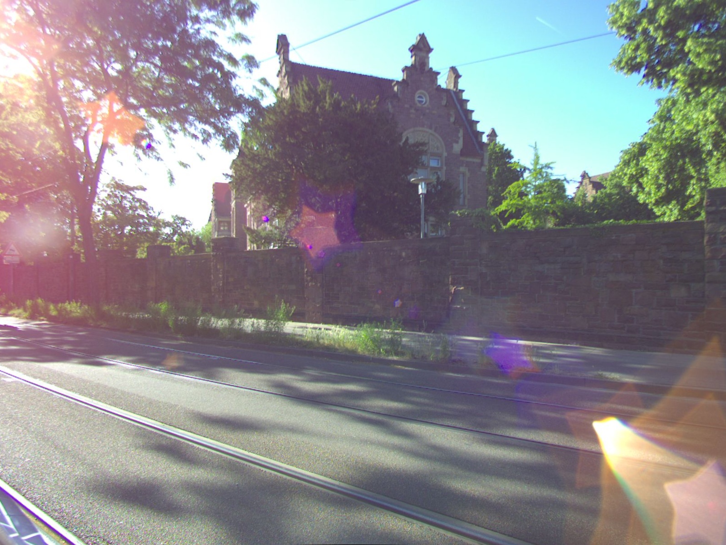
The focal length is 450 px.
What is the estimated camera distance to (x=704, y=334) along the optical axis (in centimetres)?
790

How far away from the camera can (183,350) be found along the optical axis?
10085 mm

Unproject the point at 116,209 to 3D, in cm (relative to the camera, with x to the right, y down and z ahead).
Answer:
(-2296, -573, 4170)

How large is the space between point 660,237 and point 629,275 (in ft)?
2.72

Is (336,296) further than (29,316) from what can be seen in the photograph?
No

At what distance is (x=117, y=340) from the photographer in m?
11.7

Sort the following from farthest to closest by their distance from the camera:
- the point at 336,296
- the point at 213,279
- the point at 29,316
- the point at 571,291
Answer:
the point at 29,316, the point at 213,279, the point at 336,296, the point at 571,291

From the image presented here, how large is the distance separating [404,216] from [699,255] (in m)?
12.3

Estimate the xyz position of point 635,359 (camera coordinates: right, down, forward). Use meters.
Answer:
(4.46, 1.39, 7.53)

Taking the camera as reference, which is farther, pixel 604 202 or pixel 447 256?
pixel 604 202

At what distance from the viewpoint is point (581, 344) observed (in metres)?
8.94

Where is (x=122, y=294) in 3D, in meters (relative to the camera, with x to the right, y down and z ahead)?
(-11.26, 0.99, 20.93)

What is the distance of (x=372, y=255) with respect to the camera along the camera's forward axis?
479 inches

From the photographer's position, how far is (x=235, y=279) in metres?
15.9

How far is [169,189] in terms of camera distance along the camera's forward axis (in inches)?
769

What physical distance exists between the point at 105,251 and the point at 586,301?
70.1ft

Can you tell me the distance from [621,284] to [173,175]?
17899mm

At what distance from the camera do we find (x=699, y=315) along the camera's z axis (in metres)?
7.95

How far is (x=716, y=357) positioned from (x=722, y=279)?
126 centimetres

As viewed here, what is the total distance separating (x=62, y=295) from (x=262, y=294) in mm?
17032

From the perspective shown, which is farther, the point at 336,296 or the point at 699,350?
the point at 336,296

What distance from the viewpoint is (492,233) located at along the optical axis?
10.2 m

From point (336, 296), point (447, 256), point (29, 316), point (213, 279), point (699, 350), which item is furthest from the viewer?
point (29, 316)
